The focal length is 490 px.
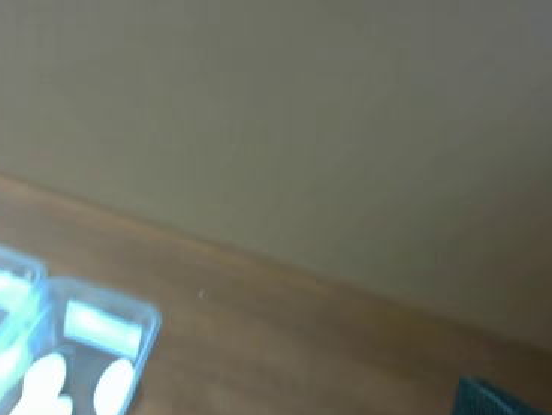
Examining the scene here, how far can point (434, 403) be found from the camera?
63.7 cm

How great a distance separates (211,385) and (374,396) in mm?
208

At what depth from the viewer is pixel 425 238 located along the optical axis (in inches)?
27.07

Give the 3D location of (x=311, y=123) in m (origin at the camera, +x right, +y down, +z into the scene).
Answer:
(0.042, -0.102, 0.607)

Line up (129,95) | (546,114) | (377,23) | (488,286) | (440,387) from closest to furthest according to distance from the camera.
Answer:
(377,23) < (546,114) < (129,95) < (440,387) < (488,286)

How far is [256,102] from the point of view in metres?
0.60

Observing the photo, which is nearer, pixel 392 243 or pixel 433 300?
pixel 392 243

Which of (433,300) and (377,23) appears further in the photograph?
(433,300)

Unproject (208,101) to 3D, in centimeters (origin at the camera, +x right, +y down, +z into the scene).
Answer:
(-8.6, -13.3, 60.7)

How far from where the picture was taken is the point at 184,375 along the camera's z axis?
21.89 inches

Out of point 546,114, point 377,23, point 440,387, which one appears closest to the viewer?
point 377,23

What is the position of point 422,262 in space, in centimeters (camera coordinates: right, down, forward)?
(20.4, 7.9, 71.4)

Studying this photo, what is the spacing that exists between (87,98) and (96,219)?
189 mm

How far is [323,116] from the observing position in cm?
59.9

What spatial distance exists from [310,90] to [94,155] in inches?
12.82

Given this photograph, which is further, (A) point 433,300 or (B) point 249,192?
(A) point 433,300

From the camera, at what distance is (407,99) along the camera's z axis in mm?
573

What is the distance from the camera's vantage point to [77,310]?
514mm

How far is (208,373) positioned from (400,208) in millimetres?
325

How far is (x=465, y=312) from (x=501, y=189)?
223mm

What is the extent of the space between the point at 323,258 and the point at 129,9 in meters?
0.43

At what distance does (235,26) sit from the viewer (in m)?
0.55

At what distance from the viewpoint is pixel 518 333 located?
2.525 feet
